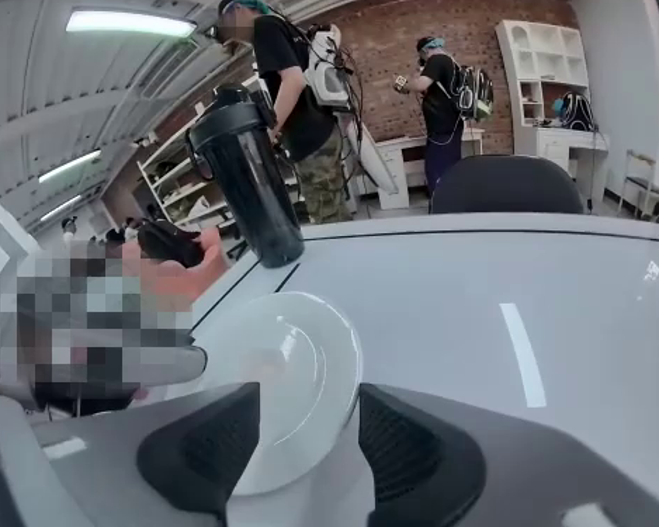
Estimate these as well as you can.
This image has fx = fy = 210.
(1) is point [478, 228] behind point [197, 239] depth-wise
Solution: no
(2) is point [280, 287] behind point [146, 131] depth-wise
Solution: no
(3) is point [135, 137] behind point [488, 278] depth-wise
Solution: yes
(4) please estimate depth for point [496, 255]
[millimetres]
Solution: 175 millimeters
(5) How far is point [135, 137] located from point [496, 255] (millimetres)?
Solution: 5795 millimeters
